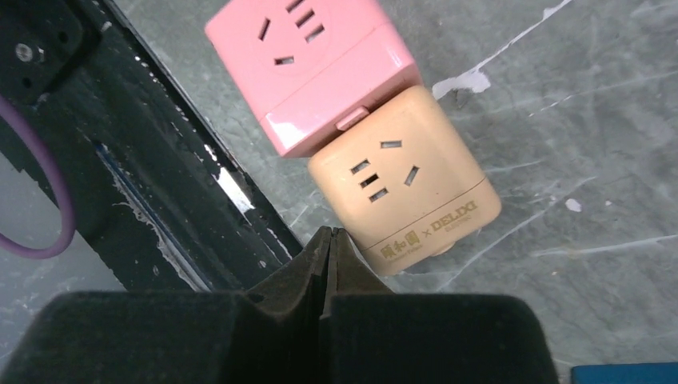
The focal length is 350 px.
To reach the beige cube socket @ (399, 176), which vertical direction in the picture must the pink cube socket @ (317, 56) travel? Down
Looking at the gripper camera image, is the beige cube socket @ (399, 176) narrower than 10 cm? Yep
